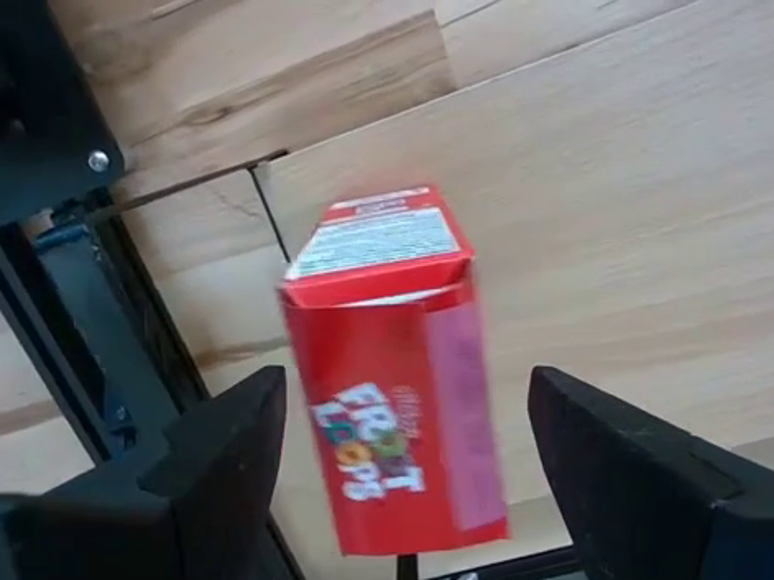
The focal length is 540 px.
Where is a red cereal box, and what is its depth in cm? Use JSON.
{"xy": [396, 370], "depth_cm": 10.5}
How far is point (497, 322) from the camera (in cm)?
24.2
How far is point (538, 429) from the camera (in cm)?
10.2
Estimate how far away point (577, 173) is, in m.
0.219
